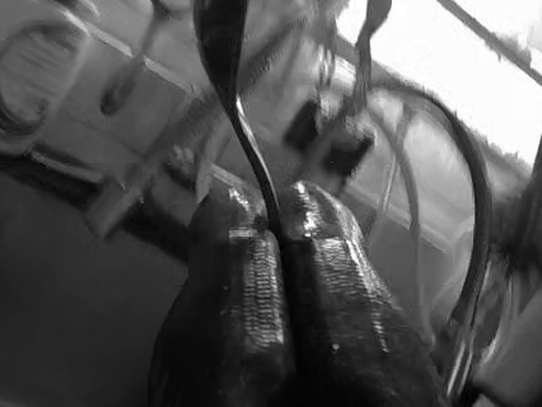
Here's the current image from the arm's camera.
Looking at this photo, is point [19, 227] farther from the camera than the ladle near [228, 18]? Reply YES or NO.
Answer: YES
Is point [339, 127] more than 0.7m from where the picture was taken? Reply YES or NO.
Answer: NO
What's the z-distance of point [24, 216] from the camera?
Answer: approximately 0.418m
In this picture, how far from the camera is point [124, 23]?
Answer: approximately 0.494m
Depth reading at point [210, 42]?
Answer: approximately 0.083m
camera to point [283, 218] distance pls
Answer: approximately 0.083m
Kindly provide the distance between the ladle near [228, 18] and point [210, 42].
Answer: approximately 0.005m
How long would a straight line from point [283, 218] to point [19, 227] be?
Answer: approximately 0.401m
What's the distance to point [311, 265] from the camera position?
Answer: approximately 0.070m
